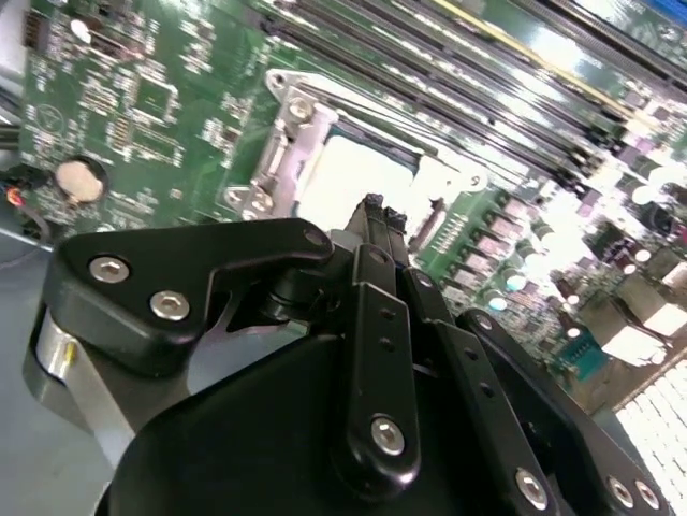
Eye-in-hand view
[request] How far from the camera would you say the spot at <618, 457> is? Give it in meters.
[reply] That's 0.086 m.
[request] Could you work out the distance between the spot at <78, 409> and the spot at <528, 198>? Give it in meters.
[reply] Best guess: 0.184 m.
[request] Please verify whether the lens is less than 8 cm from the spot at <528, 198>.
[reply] nope
